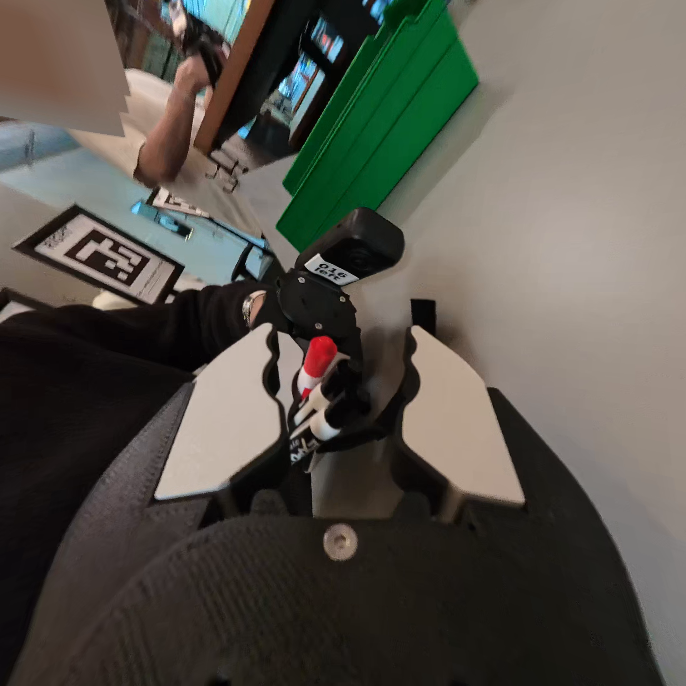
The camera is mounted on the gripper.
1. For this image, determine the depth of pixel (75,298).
324.0 cm
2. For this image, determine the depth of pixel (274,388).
10.7 cm
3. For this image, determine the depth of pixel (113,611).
4.2 cm
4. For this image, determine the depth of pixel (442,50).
29.2 cm
